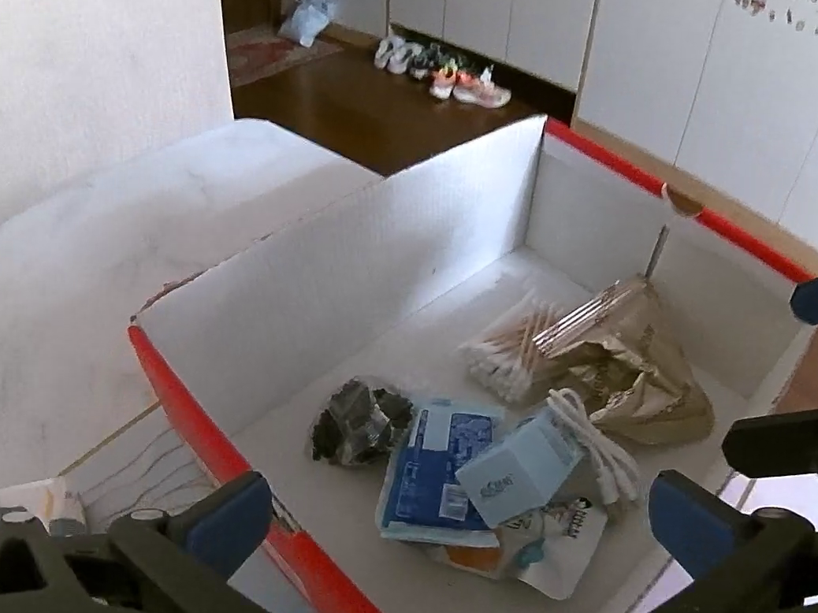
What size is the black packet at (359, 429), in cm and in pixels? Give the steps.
Real size ≈ 4.1 cm
Edge pixels: (349, 467), (373, 385)
Apparent size = √((373 − 349)² + (467 − 385)²) = 85 px
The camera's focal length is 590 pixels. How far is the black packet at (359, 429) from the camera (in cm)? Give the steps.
Depth = focal length × real size ÷ apparent size = 590 × 4.1 ÷ 85 = 28.5 cm
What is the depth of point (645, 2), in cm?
156.2
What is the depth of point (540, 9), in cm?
182.6
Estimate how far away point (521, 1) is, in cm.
185.3
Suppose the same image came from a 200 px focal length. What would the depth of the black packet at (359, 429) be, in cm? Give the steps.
Depth = focal length × real size ÷ apparent size = 200 × 4.1 ÷ 85 = 9.6 cm
